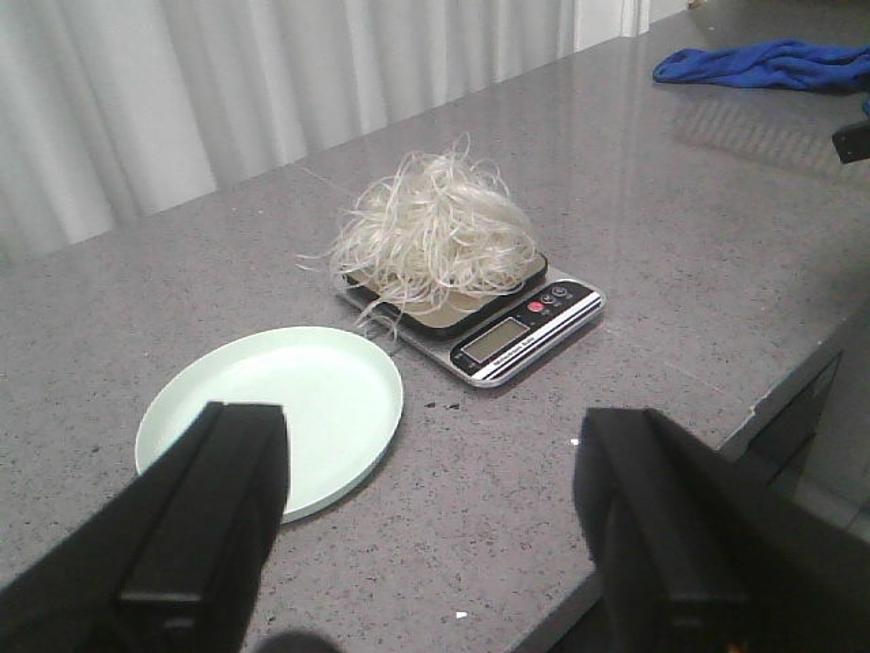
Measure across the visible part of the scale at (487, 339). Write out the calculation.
Real size ~ 15.3 cm
Opposite edges: (422, 350), (601, 294)
Size in the image = sqrt((601 - 422)**2 + (350 - 294)**2) = 188 px
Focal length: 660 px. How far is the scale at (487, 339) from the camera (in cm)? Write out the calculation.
Distance from the camera = focal length * real size / size in the image = 660 * 15.3 / 188 = 53.7 cm
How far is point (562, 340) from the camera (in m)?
0.506
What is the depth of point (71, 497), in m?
0.441
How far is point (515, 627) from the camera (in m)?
0.342
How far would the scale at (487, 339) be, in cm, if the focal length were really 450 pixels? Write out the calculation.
Distance from the camera = focal length * real size / size in the image = 450 * 15.3 / 188 = 36.6 cm
